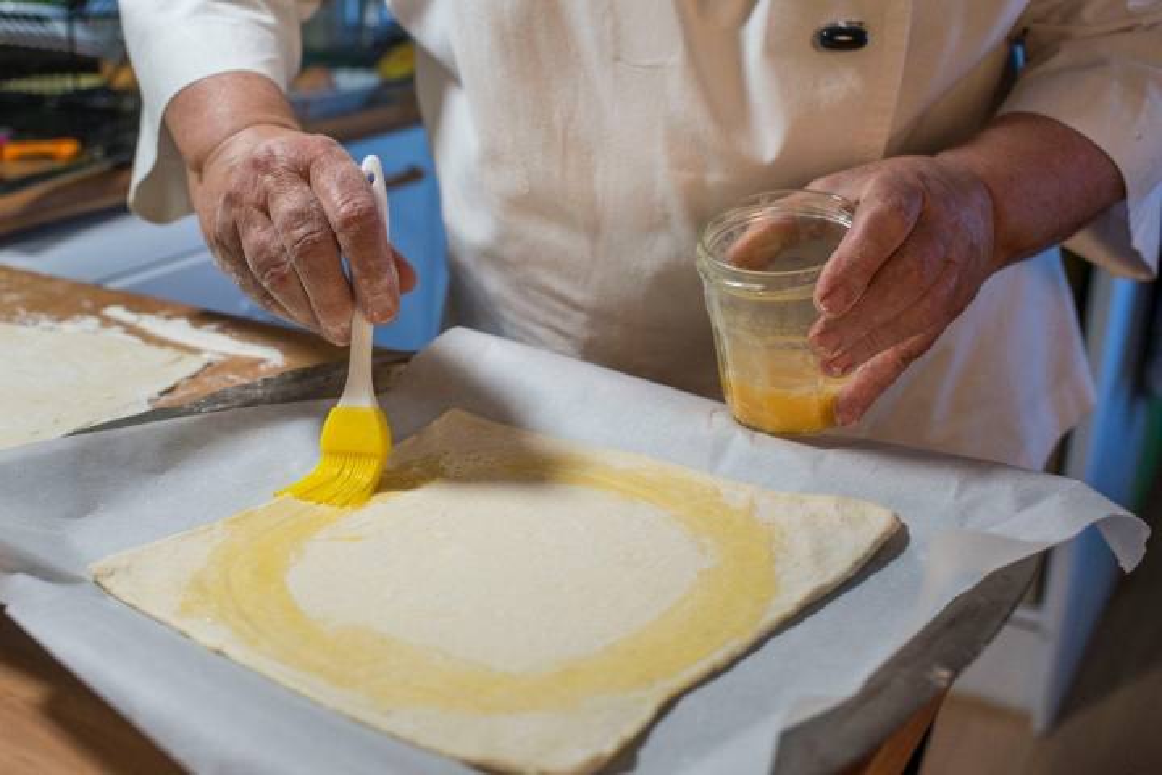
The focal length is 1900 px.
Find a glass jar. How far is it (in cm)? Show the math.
Location: (772, 307)
Opposite edges: (772, 430), (775, 191)
Size in the image = √((775 − 772)² + (430 − 191)²) = 239 px
Actual size ≈ 12.1 cm
Depth = focal length × actual size / size in the image = 1900 × 12.1 / 239 = 96.2 cm
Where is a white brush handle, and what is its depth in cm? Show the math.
Location: (359, 323)
Opposite edges: (355, 404), (378, 159)
Size in the image = √((378 − 355)² + (404 − 159)²) = 246 px
Actual size ≈ 12.5 cm
Depth = focal length × actual size / size in the image = 1900 × 12.5 / 246 = 96.5 cm
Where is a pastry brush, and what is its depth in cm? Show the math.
Location: (352, 414)
Opposite edges: (339, 504), (378, 159)
Size in the image = √((378 − 339)² + (504 − 159)²) = 347 px
Actual size ≈ 17.5 cm
Depth = focal length × actual size / size in the image = 1900 × 17.5 / 347 = 95.8 cm
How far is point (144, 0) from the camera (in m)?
1.13
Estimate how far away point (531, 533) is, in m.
0.91
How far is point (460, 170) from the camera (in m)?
1.12
